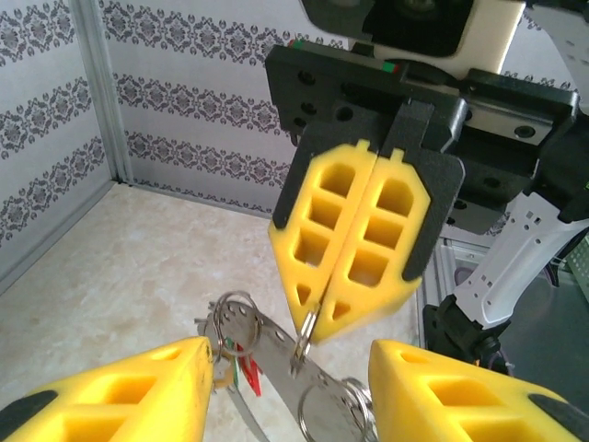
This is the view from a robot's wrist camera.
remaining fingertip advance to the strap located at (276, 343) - 2.5 centimeters
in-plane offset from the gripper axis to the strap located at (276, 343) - left by 0.5 centimeters, then down by 2.0 centimeters
